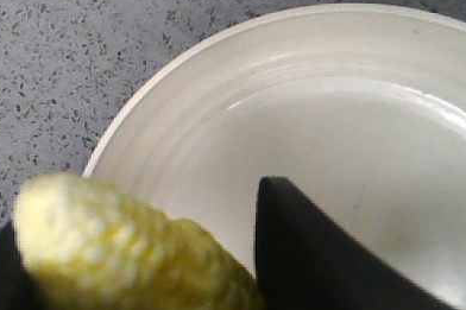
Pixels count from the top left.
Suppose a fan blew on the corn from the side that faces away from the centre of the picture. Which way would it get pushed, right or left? right
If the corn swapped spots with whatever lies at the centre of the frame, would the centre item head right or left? left
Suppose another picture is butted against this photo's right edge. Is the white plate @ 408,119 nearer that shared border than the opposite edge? yes
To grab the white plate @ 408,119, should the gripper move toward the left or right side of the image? right
